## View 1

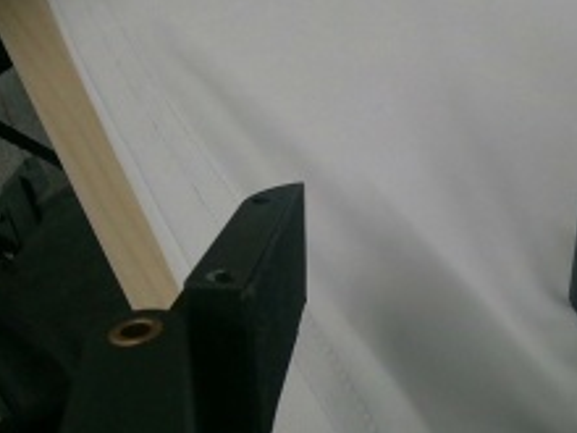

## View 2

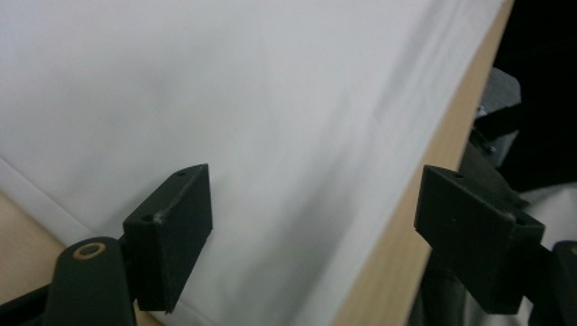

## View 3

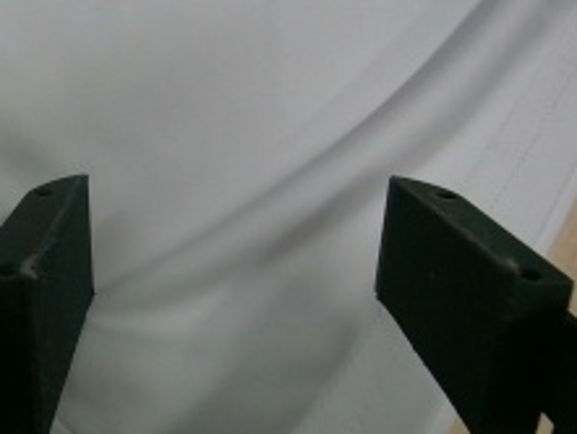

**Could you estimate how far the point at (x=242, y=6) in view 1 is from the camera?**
It's 190 mm away.

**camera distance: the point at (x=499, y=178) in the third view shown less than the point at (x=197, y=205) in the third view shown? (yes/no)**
no

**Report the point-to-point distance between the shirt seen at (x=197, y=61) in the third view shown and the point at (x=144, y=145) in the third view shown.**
Estimated: 25 mm.

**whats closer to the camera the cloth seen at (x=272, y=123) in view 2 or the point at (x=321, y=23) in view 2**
the cloth seen at (x=272, y=123) in view 2

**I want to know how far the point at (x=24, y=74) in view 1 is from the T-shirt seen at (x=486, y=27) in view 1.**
I'd say 193 mm.

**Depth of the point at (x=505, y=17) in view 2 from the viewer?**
It's about 256 mm away.

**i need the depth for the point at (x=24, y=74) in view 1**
Its depth is about 249 mm.

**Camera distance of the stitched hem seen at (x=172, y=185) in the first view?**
176 mm or so.

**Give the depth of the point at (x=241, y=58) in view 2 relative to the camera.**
Around 133 mm.

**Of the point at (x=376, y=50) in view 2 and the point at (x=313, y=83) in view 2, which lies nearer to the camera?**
The point at (x=313, y=83) in view 2, by the look of it.

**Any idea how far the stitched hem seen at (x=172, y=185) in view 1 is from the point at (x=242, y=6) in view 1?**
About 65 mm, straight-line.

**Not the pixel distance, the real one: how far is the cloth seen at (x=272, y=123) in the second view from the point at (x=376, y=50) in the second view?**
The distance is about 86 mm.

